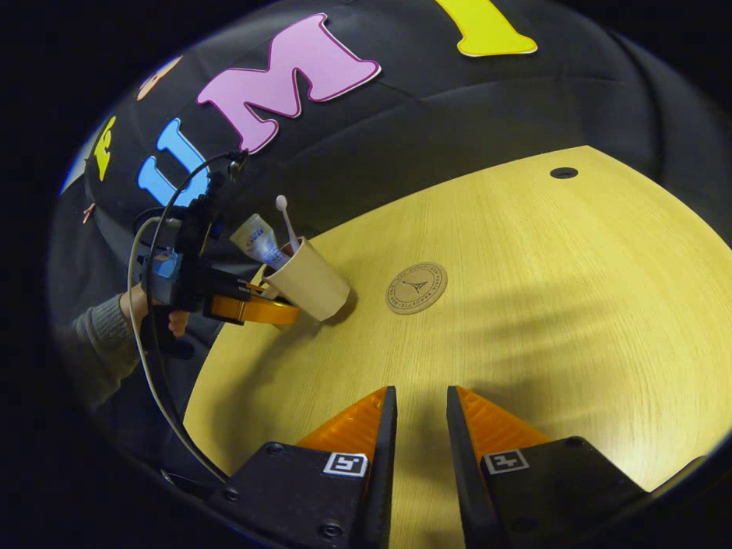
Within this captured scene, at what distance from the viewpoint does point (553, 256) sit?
0.746ft

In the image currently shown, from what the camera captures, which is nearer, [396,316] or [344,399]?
[344,399]

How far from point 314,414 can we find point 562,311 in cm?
31.1

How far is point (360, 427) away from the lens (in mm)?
97

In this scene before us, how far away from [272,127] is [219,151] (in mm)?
166

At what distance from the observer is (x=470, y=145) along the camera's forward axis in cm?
43.8

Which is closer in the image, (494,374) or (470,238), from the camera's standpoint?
(494,374)

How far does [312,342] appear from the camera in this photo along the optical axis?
0.38 meters

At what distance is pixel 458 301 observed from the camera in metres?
0.27

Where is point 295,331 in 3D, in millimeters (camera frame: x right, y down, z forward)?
(-128, 112, 425)

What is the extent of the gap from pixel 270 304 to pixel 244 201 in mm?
477

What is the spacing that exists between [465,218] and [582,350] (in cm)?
30.4

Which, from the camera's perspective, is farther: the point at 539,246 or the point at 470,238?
the point at 470,238

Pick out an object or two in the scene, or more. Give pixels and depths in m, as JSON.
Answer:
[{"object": "wooden desktop", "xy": [571, 322], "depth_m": 0.166}, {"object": "coaster", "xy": [417, 287], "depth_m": 0.329}]

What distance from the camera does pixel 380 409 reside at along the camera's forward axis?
114mm

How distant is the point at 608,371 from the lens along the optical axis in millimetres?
111

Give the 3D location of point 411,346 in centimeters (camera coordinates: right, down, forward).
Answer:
(4.9, 9.0, 26.3)

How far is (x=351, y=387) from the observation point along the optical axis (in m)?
0.27
